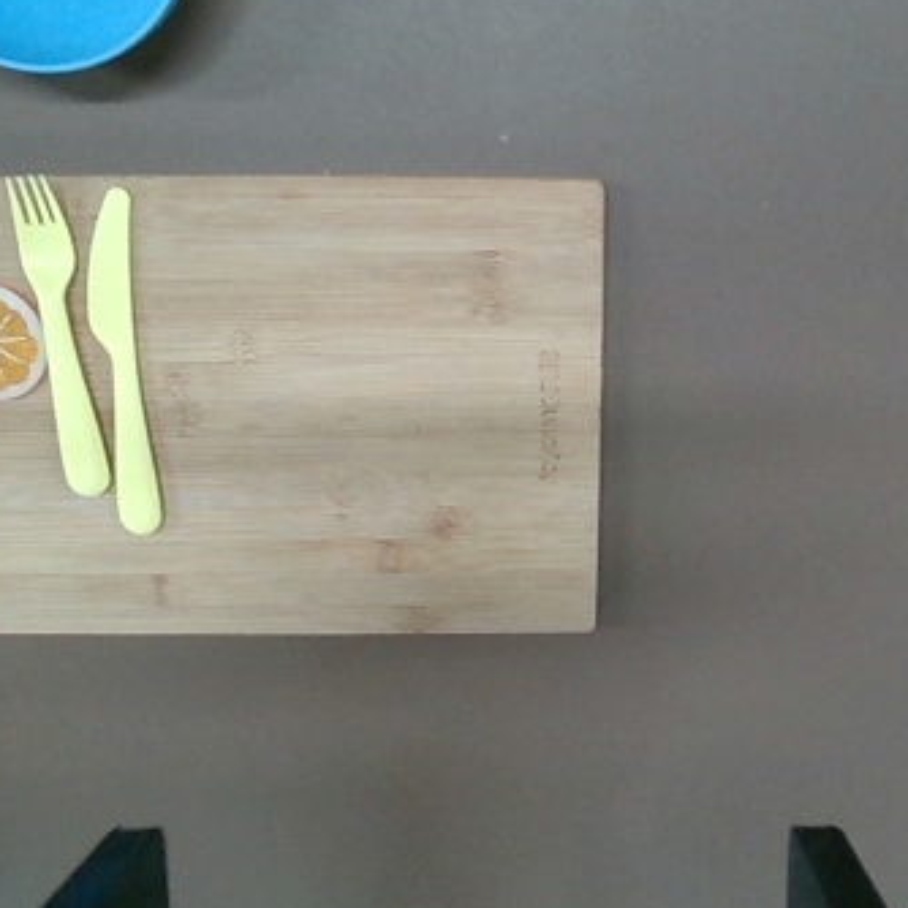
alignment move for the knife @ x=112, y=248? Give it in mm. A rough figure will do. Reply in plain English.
200 mm left and 130 mm up in the gripper's own frame.
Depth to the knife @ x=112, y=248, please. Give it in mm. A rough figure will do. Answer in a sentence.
It's 507 mm away.
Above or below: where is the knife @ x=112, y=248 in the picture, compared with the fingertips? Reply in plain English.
In the picture, the knife @ x=112, y=248 is above the fingertips.
